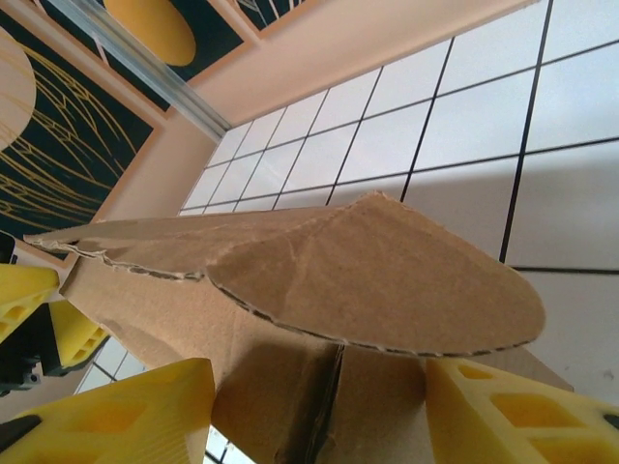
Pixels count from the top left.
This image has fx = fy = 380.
Tell me whether the surface at [405, 72] is closer to the camera than the surface at [281, 263]. Answer: no
Work out which of the surface at [24, 127] and the surface at [120, 408] is closer to the camera. Answer: The surface at [120, 408] sits closer.
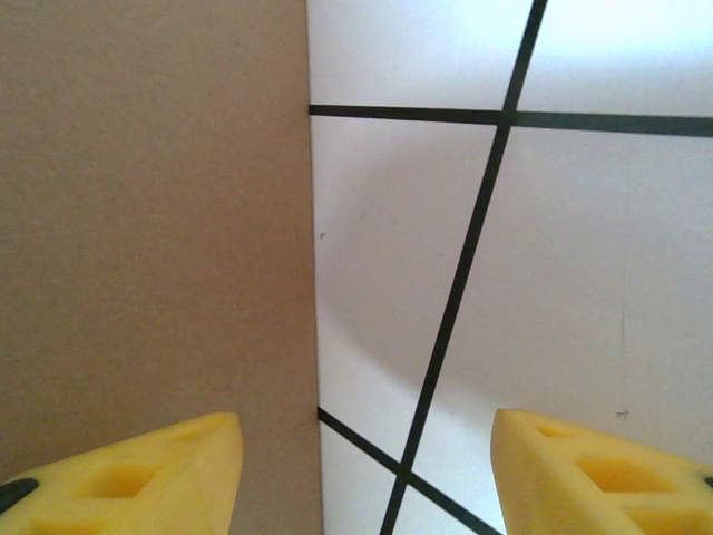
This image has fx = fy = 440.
Tell me whether the surface at [225, 45] is closer to the camera than the surface at [129, 29]. Answer: no
Work out which of the surface at [380, 239] and the surface at [197, 311] is closer to the camera. Answer: The surface at [197, 311] sits closer.
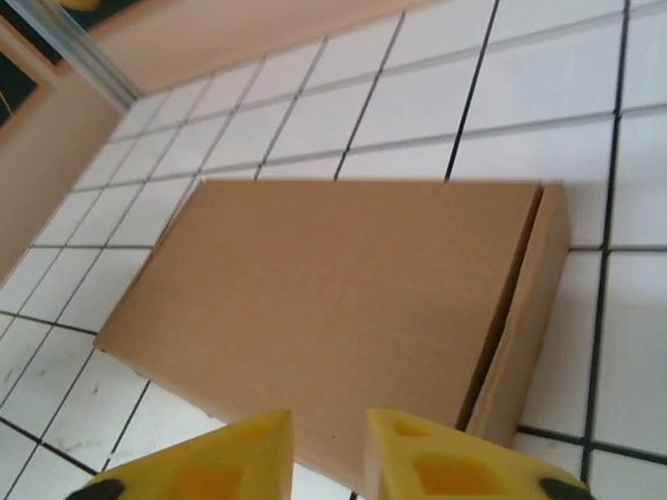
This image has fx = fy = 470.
Tell me whether the surface at [582, 383] is closer to the camera than the surface at [423, 137]. Answer: yes
Work out which of the surface at [279, 381] and the surface at [341, 439] is closer to the camera. Answer: The surface at [341, 439] sits closer.
